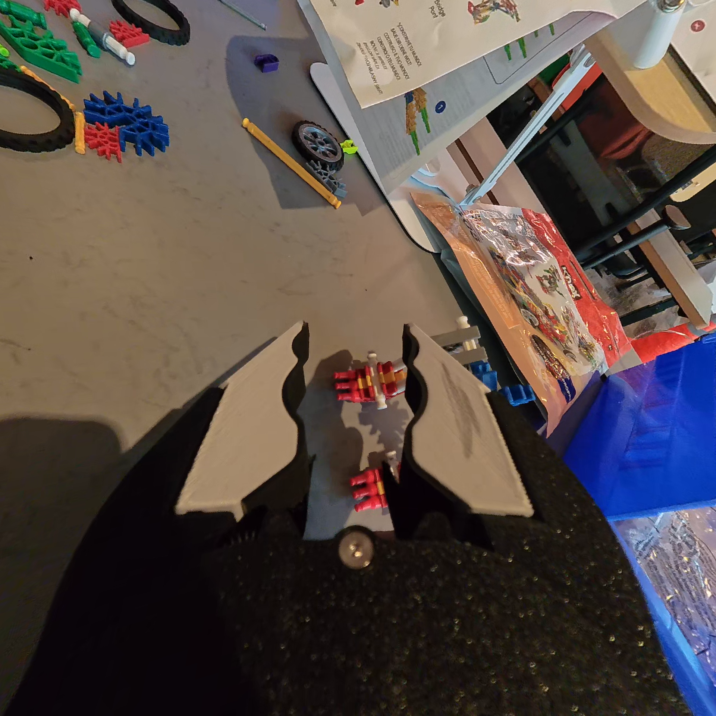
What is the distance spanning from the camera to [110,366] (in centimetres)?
12.8

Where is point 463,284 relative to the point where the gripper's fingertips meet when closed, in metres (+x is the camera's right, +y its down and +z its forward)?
(0.095, -0.052, 0.119)

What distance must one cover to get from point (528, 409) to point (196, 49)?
391mm

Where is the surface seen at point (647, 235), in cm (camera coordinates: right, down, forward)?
(104.8, -44.4, 108.9)

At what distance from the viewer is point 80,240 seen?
0.14 metres

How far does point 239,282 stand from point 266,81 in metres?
0.20

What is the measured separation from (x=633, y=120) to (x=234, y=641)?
74.19 inches

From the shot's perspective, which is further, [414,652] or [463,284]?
[463,284]

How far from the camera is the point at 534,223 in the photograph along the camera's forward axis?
44.2 cm

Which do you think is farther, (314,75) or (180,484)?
(314,75)

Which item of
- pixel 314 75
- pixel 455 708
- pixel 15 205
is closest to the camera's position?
pixel 455 708

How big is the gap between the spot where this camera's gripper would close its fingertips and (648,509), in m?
0.18

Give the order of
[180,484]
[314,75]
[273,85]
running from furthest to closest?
[314,75] > [273,85] > [180,484]

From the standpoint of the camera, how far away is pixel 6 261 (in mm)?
123

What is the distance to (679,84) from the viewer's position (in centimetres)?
16.8

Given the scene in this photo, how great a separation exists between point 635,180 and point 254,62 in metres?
1.99

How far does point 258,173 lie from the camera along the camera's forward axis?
0.21 m

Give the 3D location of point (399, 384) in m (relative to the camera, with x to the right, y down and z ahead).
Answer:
(0.023, 0.015, 0.168)

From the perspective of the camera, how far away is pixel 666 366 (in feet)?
1.01

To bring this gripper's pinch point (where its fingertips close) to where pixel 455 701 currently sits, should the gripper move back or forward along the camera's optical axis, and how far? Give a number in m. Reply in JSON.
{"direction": "back", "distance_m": 0.115}

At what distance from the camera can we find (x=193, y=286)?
0.519ft

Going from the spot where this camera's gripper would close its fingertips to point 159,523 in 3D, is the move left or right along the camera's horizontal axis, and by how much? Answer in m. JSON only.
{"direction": "left", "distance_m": 0.039}

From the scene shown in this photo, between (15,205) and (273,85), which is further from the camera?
(273,85)

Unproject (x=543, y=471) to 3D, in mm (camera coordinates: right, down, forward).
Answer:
(43, 26, 69)

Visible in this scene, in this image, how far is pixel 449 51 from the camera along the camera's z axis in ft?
0.47

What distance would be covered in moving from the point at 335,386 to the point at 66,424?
0.11 meters

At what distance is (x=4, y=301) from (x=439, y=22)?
0.23m
